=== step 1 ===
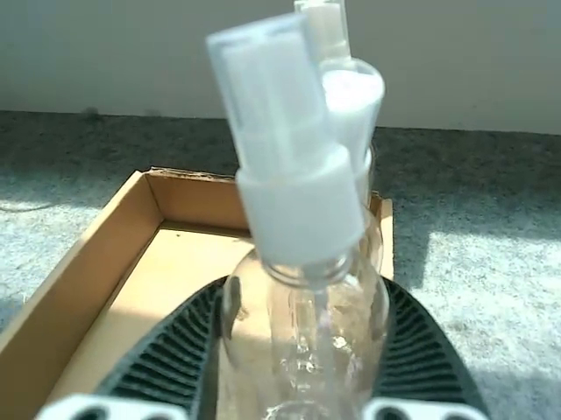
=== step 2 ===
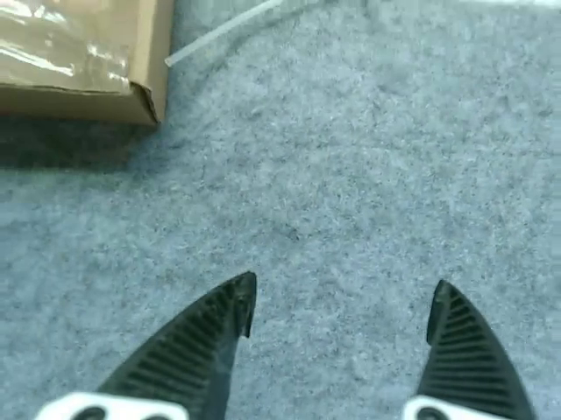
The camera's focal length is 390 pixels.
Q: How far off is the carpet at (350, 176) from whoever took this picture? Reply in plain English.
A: The camera is 18.5 centimeters from the carpet at (350, 176).
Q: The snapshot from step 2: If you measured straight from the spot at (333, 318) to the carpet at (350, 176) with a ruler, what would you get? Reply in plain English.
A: About 6.6 centimeters, straight-line.
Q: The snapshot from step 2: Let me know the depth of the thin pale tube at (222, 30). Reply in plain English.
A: The thin pale tube at (222, 30) sits about 18.6 centimeters away.
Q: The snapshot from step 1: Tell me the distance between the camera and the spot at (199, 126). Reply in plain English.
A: Looks like 35.7 centimeters.
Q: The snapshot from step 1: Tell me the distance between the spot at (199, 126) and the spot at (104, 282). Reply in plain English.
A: Estimated: 18.3 centimeters.
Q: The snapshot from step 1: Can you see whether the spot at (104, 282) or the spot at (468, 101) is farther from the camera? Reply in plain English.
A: That's the spot at (468, 101).
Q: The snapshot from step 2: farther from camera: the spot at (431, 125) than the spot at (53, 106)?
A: Yep.
